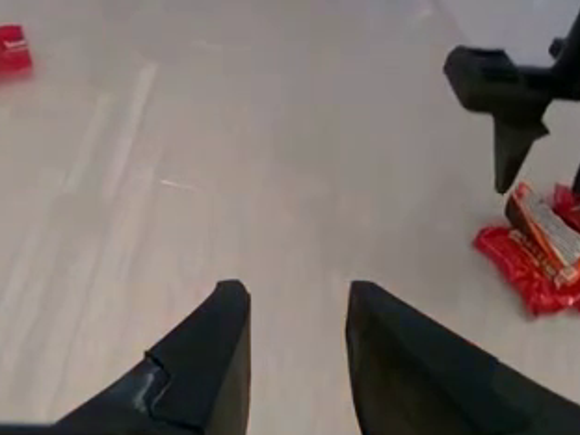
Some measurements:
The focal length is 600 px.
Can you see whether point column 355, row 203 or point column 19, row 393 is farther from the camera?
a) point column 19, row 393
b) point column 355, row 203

b

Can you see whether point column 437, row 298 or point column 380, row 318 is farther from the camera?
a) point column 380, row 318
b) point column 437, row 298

b

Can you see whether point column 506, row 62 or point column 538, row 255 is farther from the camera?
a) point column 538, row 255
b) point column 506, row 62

a

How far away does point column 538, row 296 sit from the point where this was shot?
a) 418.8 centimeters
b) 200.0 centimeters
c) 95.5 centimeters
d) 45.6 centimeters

d

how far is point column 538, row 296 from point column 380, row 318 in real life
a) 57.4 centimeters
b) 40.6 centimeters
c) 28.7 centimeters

b

